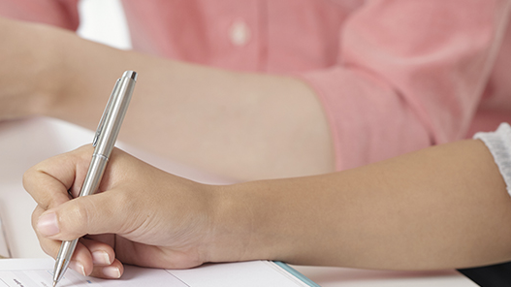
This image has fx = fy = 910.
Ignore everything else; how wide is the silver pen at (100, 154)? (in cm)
0.8 cm
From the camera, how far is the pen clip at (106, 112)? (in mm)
502 mm
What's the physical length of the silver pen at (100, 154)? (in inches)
4.9 in
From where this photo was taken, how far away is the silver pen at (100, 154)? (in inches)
19.5 in
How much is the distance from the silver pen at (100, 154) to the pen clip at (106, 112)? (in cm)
2.5 cm
